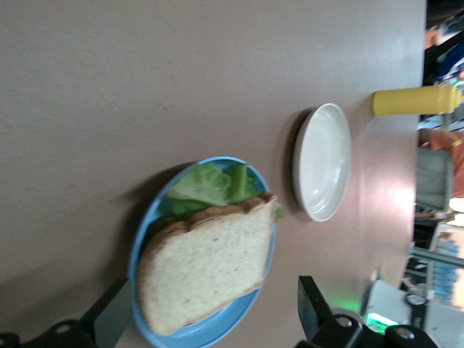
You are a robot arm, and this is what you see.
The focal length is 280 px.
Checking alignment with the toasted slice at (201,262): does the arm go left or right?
left

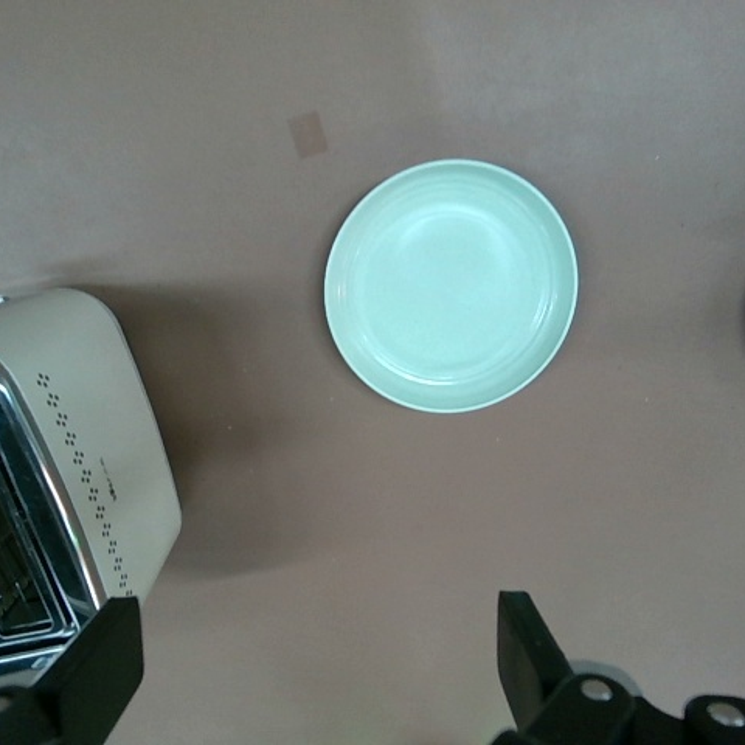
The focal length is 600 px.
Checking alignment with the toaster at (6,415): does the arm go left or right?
left

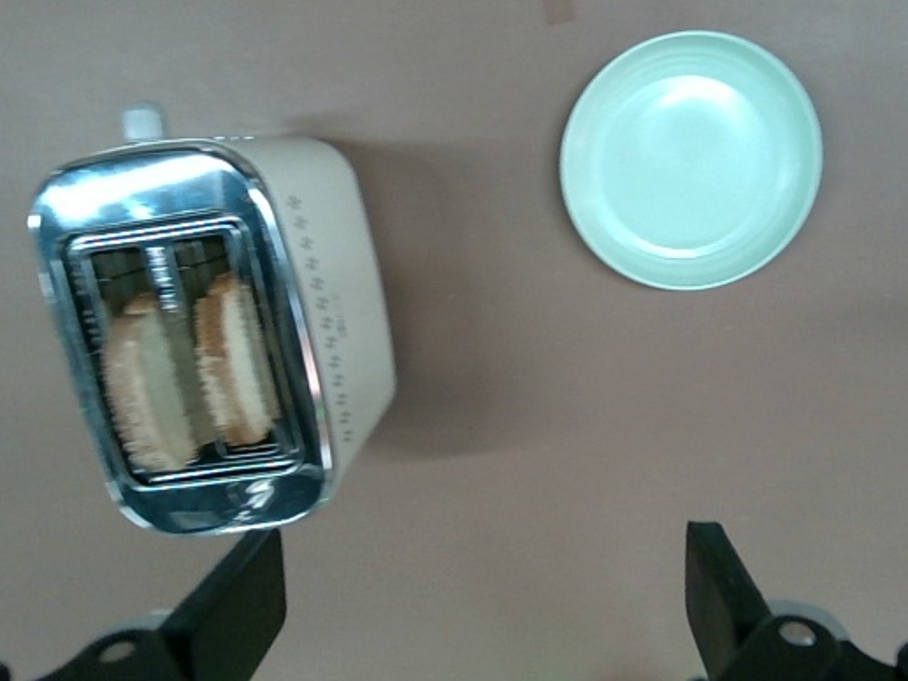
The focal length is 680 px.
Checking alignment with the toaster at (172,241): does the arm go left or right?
left

